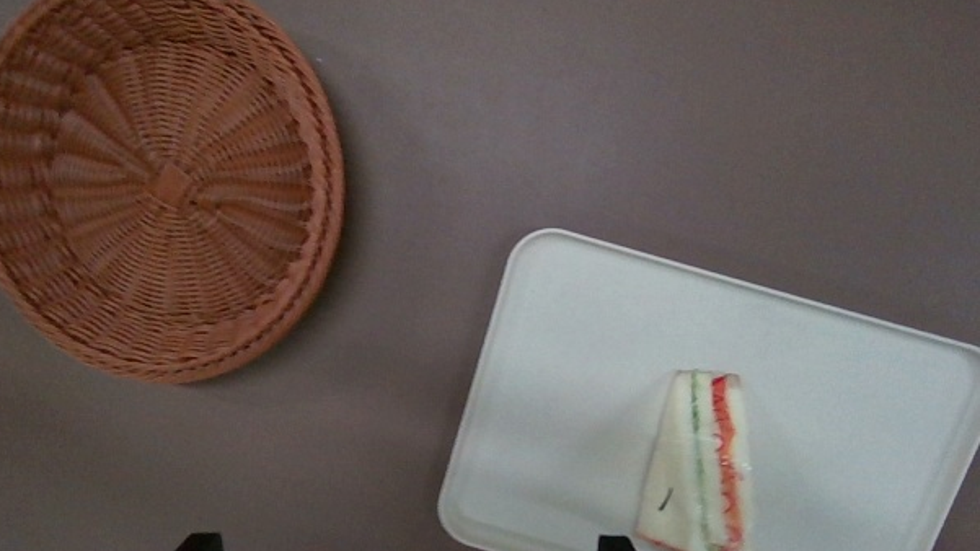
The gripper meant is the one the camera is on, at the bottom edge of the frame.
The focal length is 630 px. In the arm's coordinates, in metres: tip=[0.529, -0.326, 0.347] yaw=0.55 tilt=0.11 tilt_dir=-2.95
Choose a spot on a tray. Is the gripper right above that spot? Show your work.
Tray: at (589, 382)
Spot straight below the gripper: (488, 349)
Error right in the image ≈ 0.079 m
Error up in the image ≈ -0.026 m
Image right, in the arm's axes = (cos(yaw), sin(yaw)) = (cos(0.55), sin(0.55)) = (0.853, 0.523)
Image up, in the arm's axes = (-sin(yaw), cos(yaw)) = (-0.523, 0.853)
Move = error right · image right + error up · image up = 0.079 · (0.853, 0.523) + (-0.026) · (-0.523, 0.853) = (0.081, 0.019) m
Goal = tip + move = (0.529, -0.326) + (0.081, 0.019) = (0.610, -0.307) m
Distance to move = √(0.081² + 0.019²) = 0.083 m
Lined up (within 0.02 m)? 0.083 ≥ 0.02, so no
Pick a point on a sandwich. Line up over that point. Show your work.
Sandwich: at (701, 468)
Spot straight below the gripper: (488, 349)
Error right in the image ≈ 0.156 m
Error up in the image ≈ -0.082 m
Image right, in the arm's axes = (cos(yaw), sin(yaw)) = (cos(0.55), sin(0.55)) = (0.853, 0.523)
Image up, in the arm's axes = (-sin(yaw), cos(yaw)) = (-0.523, 0.853)
Move = error right · image right + error up · image up = 0.156 · (0.853, 0.523) + (-0.082) · (-0.523, 0.853) = (0.176, 0.012) m
Goal = tip + move = (0.529, -0.326) + (0.176, 0.012) = (0.705, -0.314) m
Distance to move = √(0.176² + 0.012²) = 0.176 m
Lined up to begin with (within 0.02 m)? 0.176 ≥ 0.02, so no
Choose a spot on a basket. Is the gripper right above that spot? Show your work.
Basket: at (150, 168)
Spot straight below the gripper: (488, 349)
Error right in the image ≈ -0.263 m
Error up in the image ≈ 0.146 m
Image right, in the arm's axes = (cos(yaw), sin(yaw)) = (cos(0.55), sin(0.55)) = (0.853, 0.523)
Image up, in the arm's axes = (-sin(yaw), cos(yaw)) = (-0.523, 0.853)
Move = error right · image right + error up · image up = -0.263 · (0.853, 0.523) + 0.146 · (-0.523, 0.853) = (-0.301, -0.013) m
Goal = tip + move = (0.529, -0.326) + (-0.301, -0.013) = (0.228, -0.339) m
Distance to move = √((-0.301)² + (-0.013)²) = 0.301 m
Lined up (within 0.02 m)? 0.301 ≥ 0.02, so no
